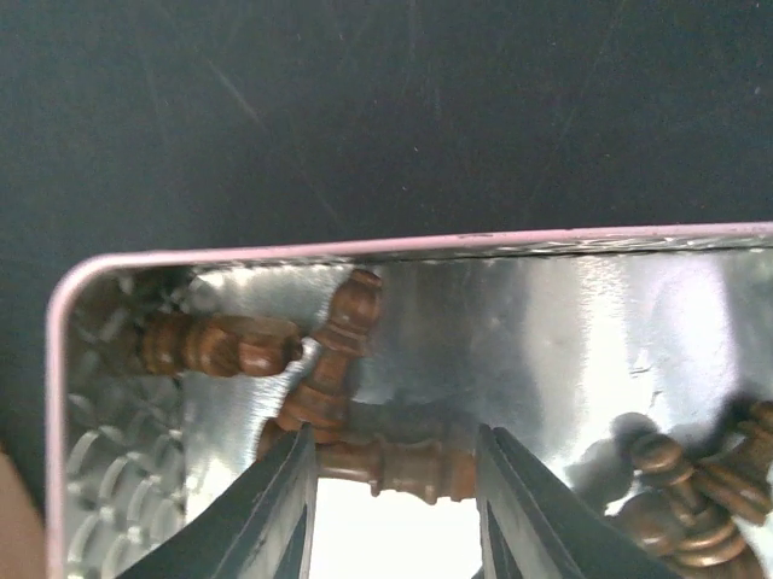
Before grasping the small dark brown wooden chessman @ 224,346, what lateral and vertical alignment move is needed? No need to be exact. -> Left: 4 cm, then up: 1 cm
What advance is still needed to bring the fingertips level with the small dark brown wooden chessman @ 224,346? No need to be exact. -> 2 cm
